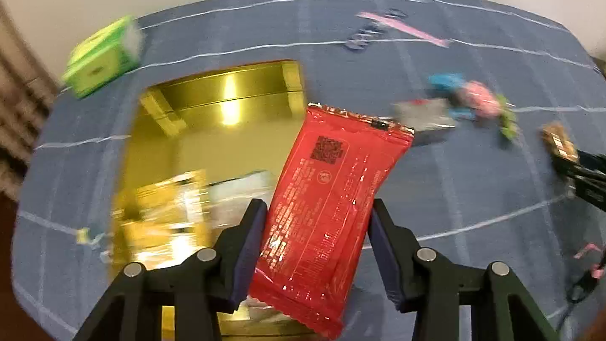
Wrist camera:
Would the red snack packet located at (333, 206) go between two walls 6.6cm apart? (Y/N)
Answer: Y
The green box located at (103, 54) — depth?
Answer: It's roughly 27.9cm from the lens.
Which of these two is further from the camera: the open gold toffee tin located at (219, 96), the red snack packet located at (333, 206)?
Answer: That's the open gold toffee tin.
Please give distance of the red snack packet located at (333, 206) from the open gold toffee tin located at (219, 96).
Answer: Just about 20.7cm.
